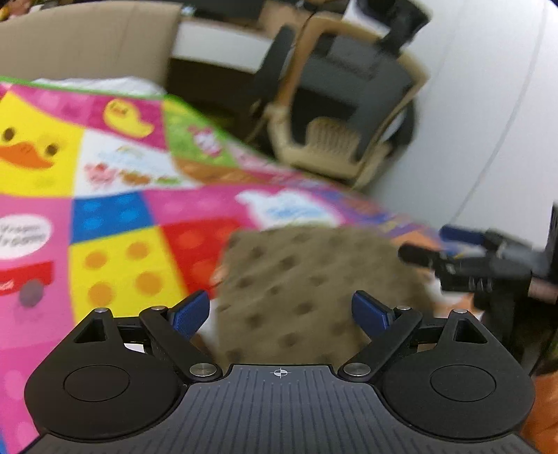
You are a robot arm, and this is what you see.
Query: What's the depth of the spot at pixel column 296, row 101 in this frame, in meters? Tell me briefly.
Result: Close to 0.738 metres.
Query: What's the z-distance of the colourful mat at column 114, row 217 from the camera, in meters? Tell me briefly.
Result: Maybe 0.233 metres.
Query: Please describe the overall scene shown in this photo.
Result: A black gripper is positioned in front of a bunched, brownish spotted fabric item, which rests over a brightly coloured patterned surface. A chair stands in the blurred background, and another dark mechanical device with finger-like parts is visible at the right.
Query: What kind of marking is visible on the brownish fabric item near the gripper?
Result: Darker spots or blotches
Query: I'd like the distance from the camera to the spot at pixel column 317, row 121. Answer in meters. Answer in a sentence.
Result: The depth is 0.787 metres.
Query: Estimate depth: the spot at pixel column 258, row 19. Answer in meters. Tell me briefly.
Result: Looks like 1.013 metres.
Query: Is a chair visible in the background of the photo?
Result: Yes, it is.
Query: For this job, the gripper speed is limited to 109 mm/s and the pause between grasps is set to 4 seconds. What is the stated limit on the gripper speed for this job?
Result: 109 mm/s
